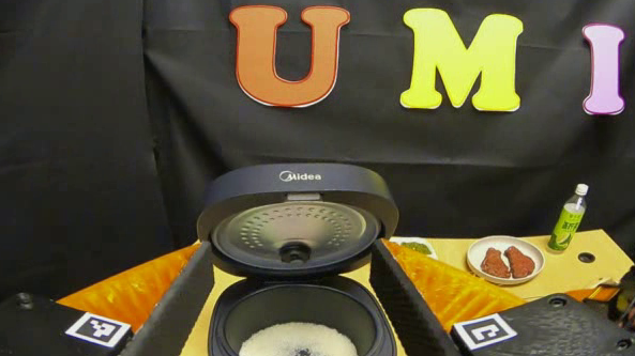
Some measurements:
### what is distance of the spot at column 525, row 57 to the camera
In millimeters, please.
Estimated at 710 mm.

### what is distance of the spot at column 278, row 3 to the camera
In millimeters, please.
Estimated at 754 mm.

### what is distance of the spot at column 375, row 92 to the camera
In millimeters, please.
Estimated at 806 mm.

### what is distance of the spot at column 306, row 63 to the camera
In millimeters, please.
Estimated at 807 mm.

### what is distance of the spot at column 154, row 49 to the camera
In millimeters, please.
Estimated at 792 mm.

